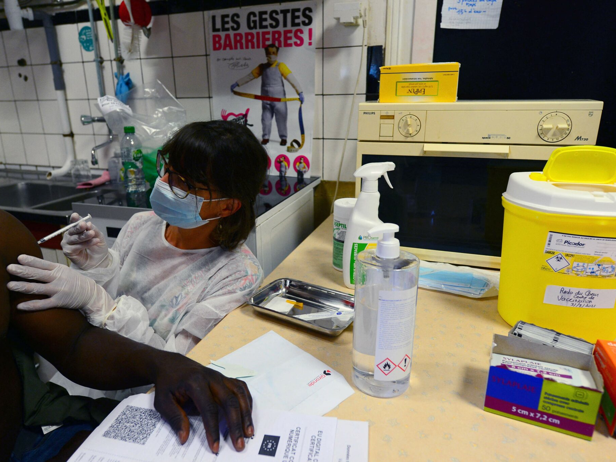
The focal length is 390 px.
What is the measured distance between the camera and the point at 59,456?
756mm

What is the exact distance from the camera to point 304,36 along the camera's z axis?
1.66m

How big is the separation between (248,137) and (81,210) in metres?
0.82

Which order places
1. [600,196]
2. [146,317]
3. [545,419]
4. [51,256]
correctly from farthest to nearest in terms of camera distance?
[51,256]
[146,317]
[600,196]
[545,419]

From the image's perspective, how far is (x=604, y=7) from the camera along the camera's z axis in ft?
4.24

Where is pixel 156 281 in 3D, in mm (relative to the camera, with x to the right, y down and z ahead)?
(-449, 150, 1149)

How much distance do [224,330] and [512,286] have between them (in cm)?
62

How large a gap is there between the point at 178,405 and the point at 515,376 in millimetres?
517

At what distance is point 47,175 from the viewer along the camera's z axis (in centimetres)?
200

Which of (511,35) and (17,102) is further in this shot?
(17,102)

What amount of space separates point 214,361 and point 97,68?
1888 mm

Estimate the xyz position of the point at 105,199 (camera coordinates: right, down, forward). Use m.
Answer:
(-0.81, -0.13, 1.55)

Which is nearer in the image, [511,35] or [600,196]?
[600,196]

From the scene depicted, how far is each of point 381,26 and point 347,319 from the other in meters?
1.23

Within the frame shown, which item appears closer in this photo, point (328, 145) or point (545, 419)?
point (545, 419)

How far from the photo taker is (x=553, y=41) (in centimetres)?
137

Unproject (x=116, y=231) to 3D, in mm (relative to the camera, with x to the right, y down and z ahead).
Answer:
(-731, 3, 1474)

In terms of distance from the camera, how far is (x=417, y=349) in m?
0.78

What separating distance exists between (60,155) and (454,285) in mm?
2257

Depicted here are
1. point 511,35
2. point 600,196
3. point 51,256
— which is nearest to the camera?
point 600,196

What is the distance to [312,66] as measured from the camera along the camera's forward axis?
168cm

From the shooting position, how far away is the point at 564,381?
0.57 metres

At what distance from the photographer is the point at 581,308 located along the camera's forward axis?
75cm
